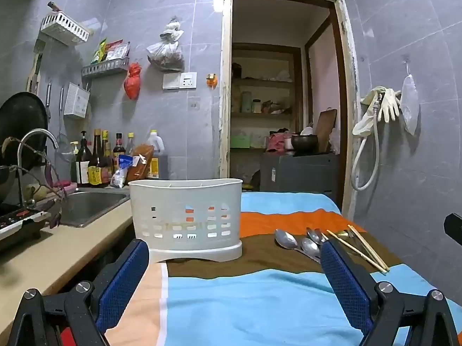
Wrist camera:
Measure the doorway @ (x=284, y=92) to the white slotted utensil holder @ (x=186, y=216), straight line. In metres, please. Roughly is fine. About 2.34 m, straight-line.
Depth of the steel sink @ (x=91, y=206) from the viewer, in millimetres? The camera is 589 mm from the steel sink @ (x=91, y=206).
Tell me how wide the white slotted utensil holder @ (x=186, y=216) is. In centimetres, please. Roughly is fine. Around 18 cm, I'd say.
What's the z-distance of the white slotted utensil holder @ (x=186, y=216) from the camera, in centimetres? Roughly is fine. Approximately 32 cm.
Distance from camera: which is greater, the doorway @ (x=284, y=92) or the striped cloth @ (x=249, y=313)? The doorway is the farther one.
